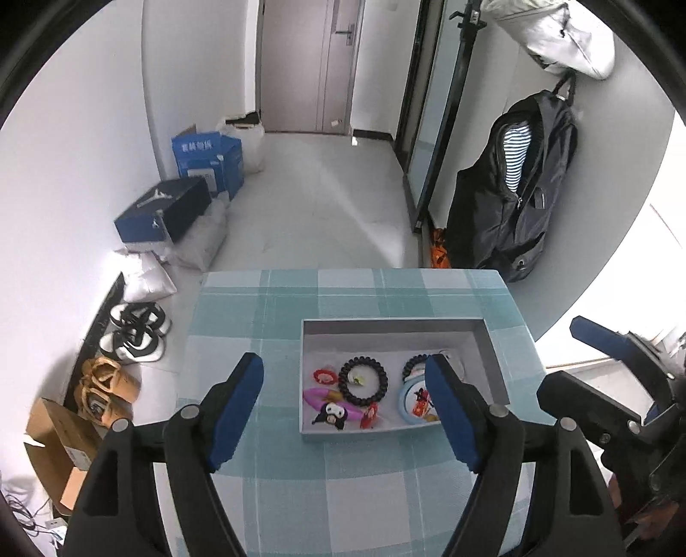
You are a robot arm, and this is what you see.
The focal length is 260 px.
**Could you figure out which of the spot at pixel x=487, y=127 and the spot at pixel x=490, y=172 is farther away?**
The spot at pixel x=487, y=127.

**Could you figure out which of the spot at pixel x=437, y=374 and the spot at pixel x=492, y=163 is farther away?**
The spot at pixel x=492, y=163.

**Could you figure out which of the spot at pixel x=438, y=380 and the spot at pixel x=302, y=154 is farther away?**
The spot at pixel x=302, y=154.

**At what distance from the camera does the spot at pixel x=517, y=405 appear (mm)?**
238 mm.

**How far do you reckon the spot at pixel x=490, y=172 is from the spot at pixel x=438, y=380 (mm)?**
398 mm.

